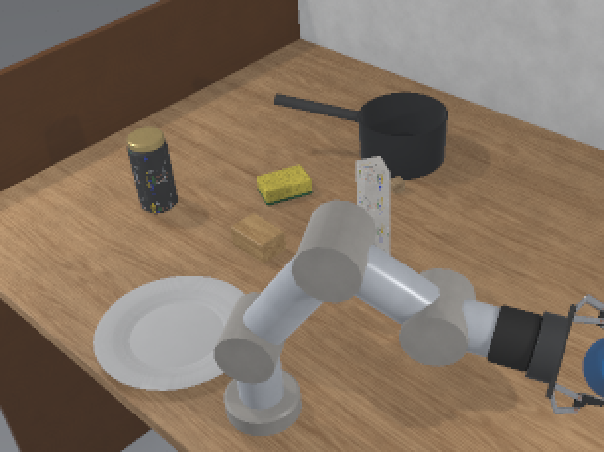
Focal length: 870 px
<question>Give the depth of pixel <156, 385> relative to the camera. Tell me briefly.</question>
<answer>Close to 1.27 m.</answer>
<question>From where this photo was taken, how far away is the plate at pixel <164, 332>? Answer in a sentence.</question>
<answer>It's roughly 1.38 m from the lens.</answer>
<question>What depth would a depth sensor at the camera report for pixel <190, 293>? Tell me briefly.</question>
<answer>Somewhere near 1.44 m.</answer>
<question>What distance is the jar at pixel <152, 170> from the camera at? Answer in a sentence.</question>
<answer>That's 1.59 m.</answer>
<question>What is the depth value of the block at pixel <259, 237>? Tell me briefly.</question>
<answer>Somewhere near 1.50 m.</answer>
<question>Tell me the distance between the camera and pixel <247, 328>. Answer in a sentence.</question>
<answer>I'd estimate 1.11 m.</answer>
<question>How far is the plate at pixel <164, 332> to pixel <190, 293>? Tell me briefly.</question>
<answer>Roughly 0.09 m in a straight line.</answer>
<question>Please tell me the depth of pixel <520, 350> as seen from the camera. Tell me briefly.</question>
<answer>Depth: 1.02 m.</answer>
